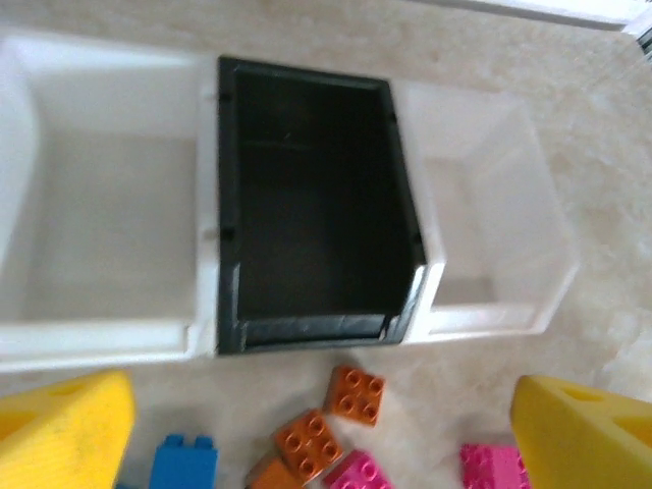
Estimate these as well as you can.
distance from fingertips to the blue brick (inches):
6.1
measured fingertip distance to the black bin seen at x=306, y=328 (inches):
6.0
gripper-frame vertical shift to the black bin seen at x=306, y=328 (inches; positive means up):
-3.1
